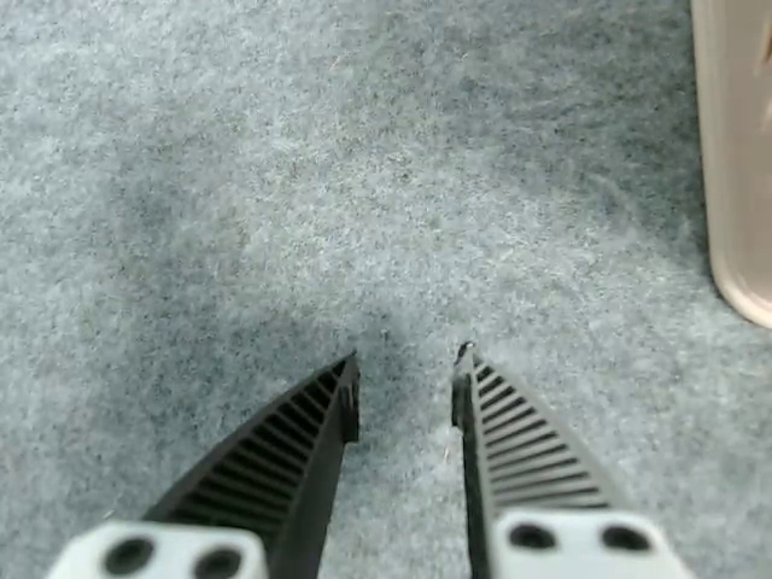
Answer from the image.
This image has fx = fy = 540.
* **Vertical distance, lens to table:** 6 in.
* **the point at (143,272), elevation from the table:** 0 in.
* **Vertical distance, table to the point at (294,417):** 2 in.
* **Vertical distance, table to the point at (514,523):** 3 in.
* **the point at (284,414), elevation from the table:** 2 in.
